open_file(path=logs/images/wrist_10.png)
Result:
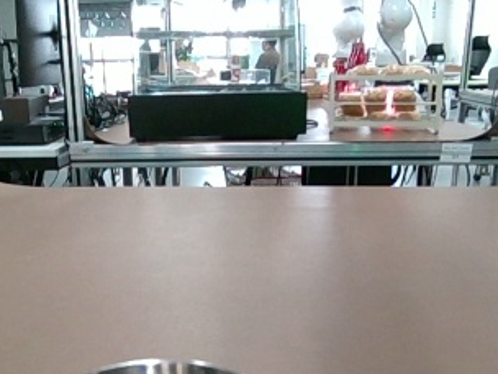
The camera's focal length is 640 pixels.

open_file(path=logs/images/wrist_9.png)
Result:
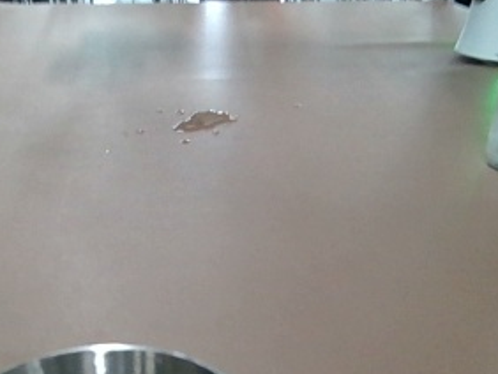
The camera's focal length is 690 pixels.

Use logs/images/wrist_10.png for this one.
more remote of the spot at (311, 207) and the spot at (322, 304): The spot at (311, 207).
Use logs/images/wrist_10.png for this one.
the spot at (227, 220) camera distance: 88.9 cm.
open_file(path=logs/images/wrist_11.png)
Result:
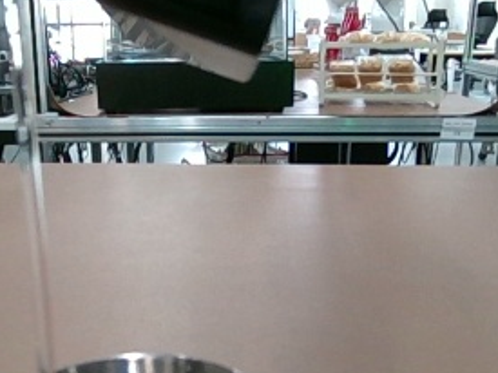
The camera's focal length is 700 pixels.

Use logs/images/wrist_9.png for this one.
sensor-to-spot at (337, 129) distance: 83.2 cm.
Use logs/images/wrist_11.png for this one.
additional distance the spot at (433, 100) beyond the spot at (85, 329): 137.4 cm.
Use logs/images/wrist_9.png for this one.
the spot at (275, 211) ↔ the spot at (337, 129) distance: 24.7 cm.
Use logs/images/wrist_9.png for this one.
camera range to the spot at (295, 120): 86.5 cm.
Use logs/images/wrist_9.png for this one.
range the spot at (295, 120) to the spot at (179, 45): 47.4 cm.
